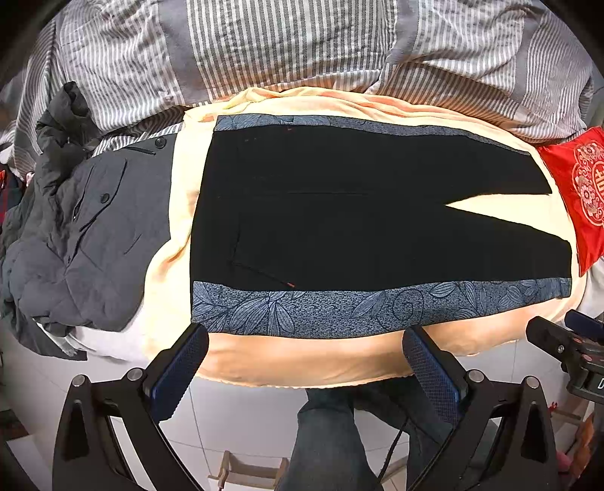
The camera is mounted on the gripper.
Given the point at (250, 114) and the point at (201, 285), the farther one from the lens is the point at (250, 114).
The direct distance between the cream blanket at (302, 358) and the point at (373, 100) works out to 55.4 cm.
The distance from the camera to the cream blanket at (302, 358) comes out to 30.7 cm.
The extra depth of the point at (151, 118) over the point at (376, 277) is 12.0 cm.
